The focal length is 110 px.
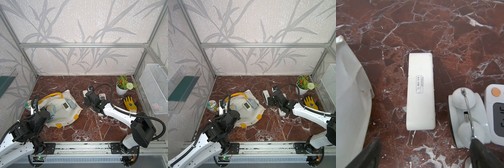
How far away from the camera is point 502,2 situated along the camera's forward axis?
1.074 ft

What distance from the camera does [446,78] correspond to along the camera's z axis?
0.27 metres

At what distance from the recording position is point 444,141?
0.741ft

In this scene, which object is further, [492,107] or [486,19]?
[486,19]

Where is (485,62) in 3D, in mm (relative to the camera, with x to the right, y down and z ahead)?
(165, -51, 270)

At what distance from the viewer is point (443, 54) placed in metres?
0.29

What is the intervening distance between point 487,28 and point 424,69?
0.24m

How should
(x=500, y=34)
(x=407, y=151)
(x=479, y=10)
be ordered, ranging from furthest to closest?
1. (x=479, y=10)
2. (x=500, y=34)
3. (x=407, y=151)

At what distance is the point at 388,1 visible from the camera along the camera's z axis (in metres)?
0.40

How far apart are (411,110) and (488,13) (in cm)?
35.3

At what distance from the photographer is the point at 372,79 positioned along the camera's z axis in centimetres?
29.5

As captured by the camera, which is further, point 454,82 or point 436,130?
point 454,82

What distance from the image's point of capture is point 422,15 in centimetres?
35.1

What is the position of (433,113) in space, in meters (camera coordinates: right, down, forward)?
(0.021, 0.044, 0.181)

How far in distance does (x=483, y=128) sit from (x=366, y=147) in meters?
0.13

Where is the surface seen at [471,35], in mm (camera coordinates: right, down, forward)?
(144, -126, 302)

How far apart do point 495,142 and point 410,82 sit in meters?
0.17

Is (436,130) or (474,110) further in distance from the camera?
(436,130)

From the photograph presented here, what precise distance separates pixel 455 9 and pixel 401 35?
0.19 meters

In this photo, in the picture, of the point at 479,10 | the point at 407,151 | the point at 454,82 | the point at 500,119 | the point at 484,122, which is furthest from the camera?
the point at 479,10

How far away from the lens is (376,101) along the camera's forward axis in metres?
0.27

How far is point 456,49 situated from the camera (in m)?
0.29

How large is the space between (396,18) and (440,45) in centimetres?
17.6
